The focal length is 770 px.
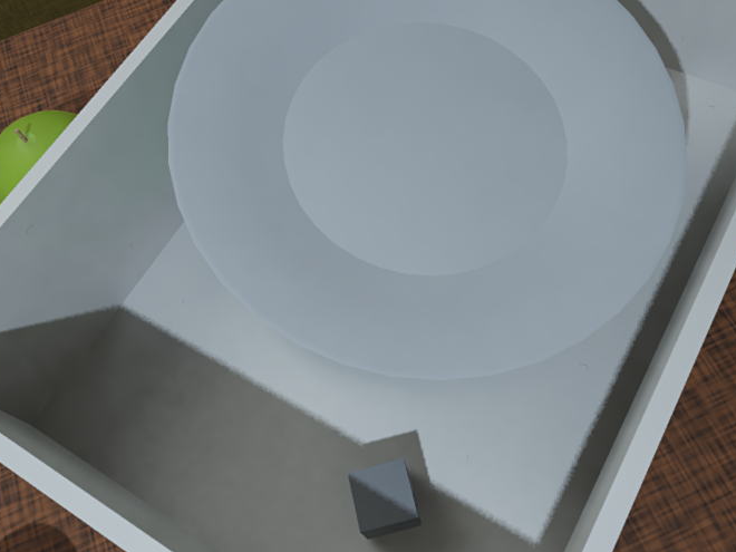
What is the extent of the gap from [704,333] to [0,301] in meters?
0.317

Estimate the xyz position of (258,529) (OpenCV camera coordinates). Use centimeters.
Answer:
(-5.6, 12.9, 39.7)

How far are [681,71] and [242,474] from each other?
14.21 inches

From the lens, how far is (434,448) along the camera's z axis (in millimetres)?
402

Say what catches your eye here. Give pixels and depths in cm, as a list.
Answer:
- plate (427, 149): 37.3 cm
- block (384, 499): 36.7 cm

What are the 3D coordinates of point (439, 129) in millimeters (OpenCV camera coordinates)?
(36, -72, 377)

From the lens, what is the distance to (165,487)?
41.2cm

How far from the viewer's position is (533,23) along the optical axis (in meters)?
0.391

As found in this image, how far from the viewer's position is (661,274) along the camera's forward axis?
16.79 inches

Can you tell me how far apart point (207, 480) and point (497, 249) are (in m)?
0.196

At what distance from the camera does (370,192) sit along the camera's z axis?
36.5 centimetres

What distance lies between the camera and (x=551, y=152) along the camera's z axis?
0.374 metres

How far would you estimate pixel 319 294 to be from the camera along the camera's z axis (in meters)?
0.338

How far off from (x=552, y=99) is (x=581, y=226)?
0.235ft

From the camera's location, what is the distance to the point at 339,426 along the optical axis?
0.414 metres
